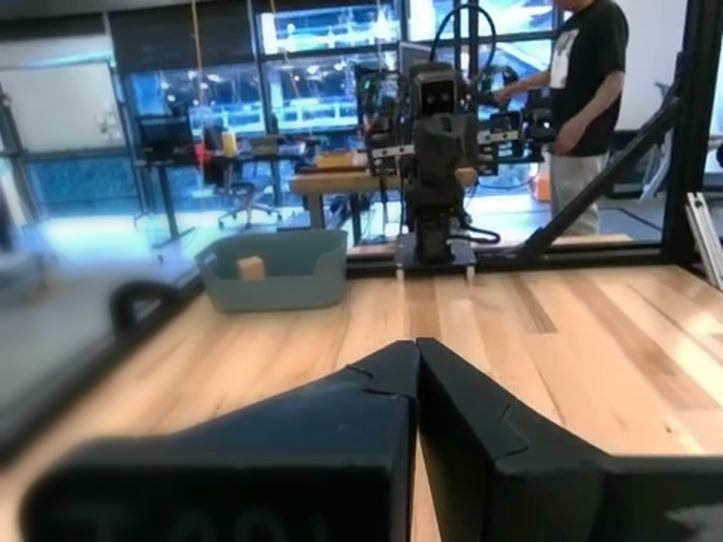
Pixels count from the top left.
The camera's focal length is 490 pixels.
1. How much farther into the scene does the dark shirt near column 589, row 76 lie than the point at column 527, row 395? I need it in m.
1.47 m farther.
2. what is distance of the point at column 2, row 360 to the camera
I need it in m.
Somewhere near 2.48 m.
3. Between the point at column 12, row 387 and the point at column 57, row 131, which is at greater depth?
Looks like the point at column 57, row 131.
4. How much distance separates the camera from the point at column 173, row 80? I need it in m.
4.12 m or so.
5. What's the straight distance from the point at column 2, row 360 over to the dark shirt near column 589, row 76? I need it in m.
Roughly 3.05 m.
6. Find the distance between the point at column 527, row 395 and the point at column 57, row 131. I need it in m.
I'd say 4.94 m.
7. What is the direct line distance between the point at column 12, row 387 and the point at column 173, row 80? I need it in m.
Just about 2.87 m.
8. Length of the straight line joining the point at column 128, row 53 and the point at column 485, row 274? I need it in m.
Looks like 4.37 m.
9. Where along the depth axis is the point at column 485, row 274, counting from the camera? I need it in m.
Around 0.74 m.
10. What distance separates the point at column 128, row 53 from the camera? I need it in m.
It's roughly 4.09 m from the lens.
